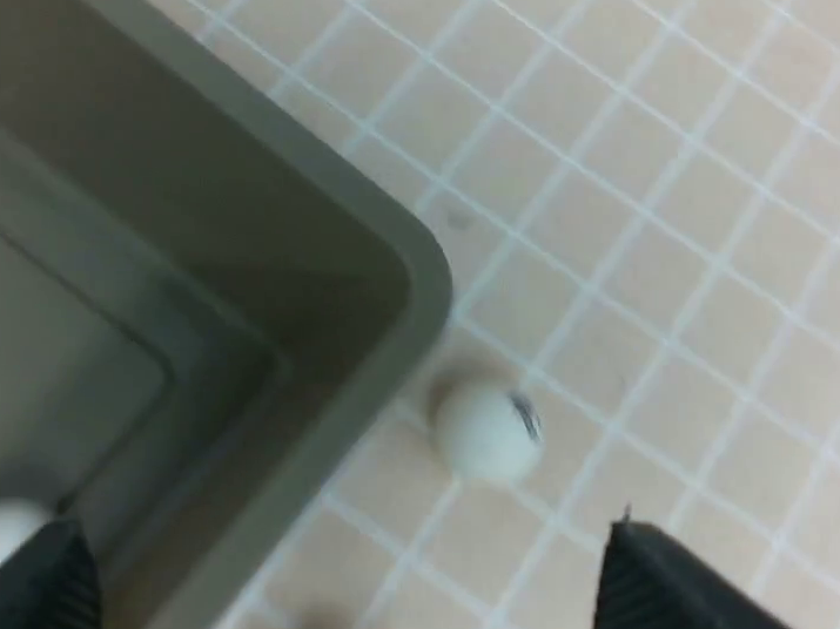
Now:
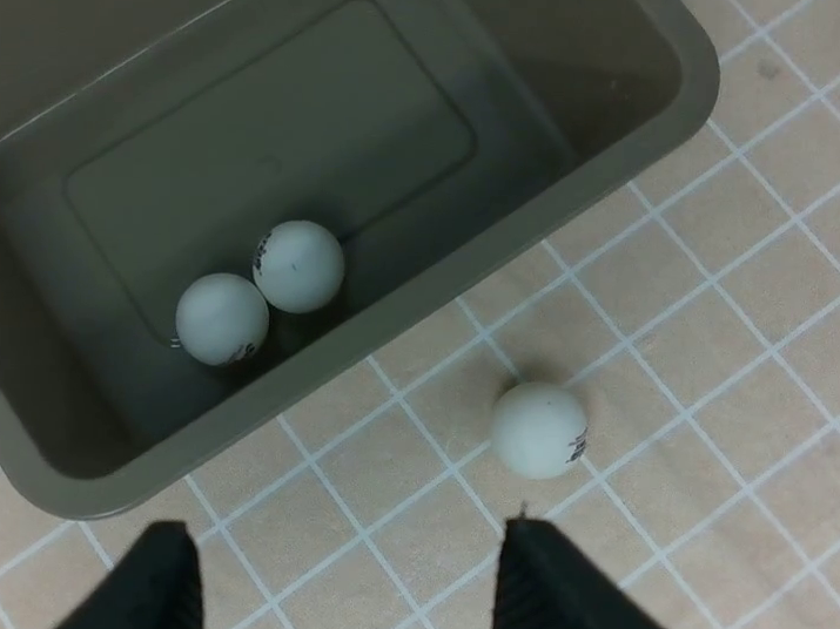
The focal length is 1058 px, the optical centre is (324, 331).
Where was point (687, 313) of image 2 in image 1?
[460, 504]
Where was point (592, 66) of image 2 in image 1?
[290, 262]
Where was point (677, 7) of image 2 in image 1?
[373, 189]
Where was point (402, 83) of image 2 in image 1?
[69, 319]
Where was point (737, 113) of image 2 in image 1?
hidden
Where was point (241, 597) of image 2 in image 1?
out of view
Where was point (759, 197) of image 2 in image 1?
[492, 355]
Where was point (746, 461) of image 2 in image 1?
out of view
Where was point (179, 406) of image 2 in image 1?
out of view
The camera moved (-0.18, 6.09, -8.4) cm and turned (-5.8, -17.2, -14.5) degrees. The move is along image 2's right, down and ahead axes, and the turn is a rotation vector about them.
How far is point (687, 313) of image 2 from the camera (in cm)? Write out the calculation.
In image 1: (460, 504)
Lens distortion: small
With the camera's turn undone = (460, 504) rotated by (5.8, 17.2, 14.5) degrees = (760, 478)
Parallax in y = 478 - 313 = 165 px
Pixels from centre = 478 - 331 = 147 px
Depth = (focal length · move down - pixels from centre · move ahead) / parallax = (1058 · 6.09 - 147 · (-8.4)) / 165 = (6443.22 - (-1234.8)) / 165 = 7678.02 / 165 = 46.5 cm
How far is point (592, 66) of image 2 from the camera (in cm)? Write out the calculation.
In image 1: (290, 262)
Lens distortion: small
With the camera's turn undone = (290, 262) rotated by (5.8, 17.2, 14.5) degrees = (647, 184)
Parallax in y = 184 - 66 = 118 px
Pixels from centre = 184 - 331 = -147 px
Depth = (focal length · move down - pixels from centre · move ahead) / parallax = (1058 · 6.09 - (-147) · (-8.4)) / 118 = (6443.22 - 1234.8) / 118 = 5208.42 / 118 = 44.1 cm
